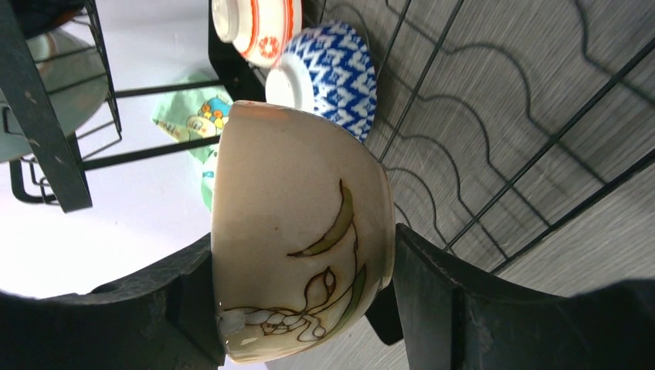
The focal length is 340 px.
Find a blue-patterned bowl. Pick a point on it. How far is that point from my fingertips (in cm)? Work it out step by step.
Where the fingertips would meet: at (316, 229), depth ≈ 14.9 cm
Blue-patterned bowl: at (321, 84), depth ≈ 25.3 cm
Forward = object depth − fingertip depth = 25.3 − 14.9 = 10.4 cm
Right of the fingertips ≈ 0.2 cm
Down from the fingertips ≈ -9.8 cm
Straight-line distance = √(forward² + right² + down²) = √(10.4² + 0.2² + (-9.8)²) = 14.3 cm
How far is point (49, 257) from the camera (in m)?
0.62
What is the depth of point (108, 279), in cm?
75.9
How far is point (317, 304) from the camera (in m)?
0.11
